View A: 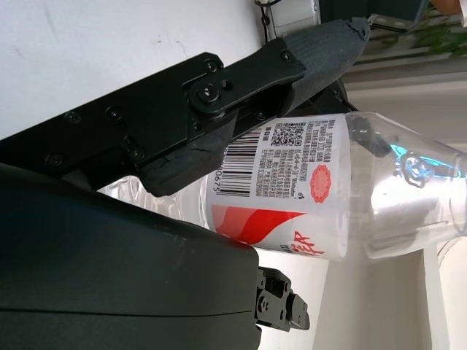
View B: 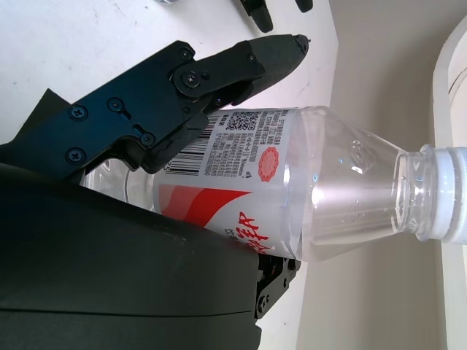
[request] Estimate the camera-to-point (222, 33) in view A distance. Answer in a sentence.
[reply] From the lens, point (222, 33) in view A is about 216 mm away.
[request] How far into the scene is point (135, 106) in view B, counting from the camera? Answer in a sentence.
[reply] From where the picture was taken, point (135, 106) in view B is about 75 mm away.
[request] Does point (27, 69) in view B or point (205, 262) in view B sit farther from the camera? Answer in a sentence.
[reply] Of point (27, 69) in view B and point (205, 262) in view B, the one with the larger depth is point (27, 69) in view B.
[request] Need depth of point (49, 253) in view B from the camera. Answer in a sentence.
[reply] Seen from the camera, point (49, 253) in view B lies at a depth of 49 mm.
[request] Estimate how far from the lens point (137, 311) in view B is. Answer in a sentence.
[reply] The z-distance from the camera to point (137, 311) in view B is 60 mm.
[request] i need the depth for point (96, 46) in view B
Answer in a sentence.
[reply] Point (96, 46) in view B is at a depth of 201 mm.
